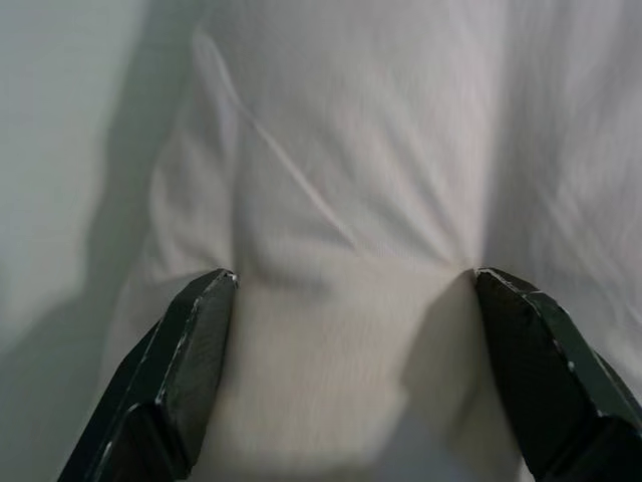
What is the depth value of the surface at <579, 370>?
Somewhere near 7.1cm.
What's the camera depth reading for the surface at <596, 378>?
Its depth is about 6.9cm.
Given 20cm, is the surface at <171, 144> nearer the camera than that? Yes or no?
yes
